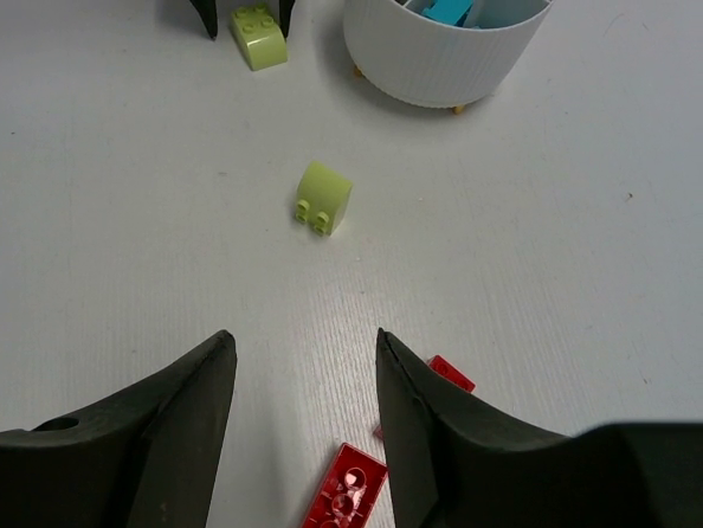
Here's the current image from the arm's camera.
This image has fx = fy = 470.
So how far away from us is the lime-green lego near [257, 32] in this picture? (Unit: cm) Round it. Don't use digits.
Answer: thirty-seven centimetres
does the gripper need to shift left to line up with the lime-green lego near [257, 32]
Answer: yes
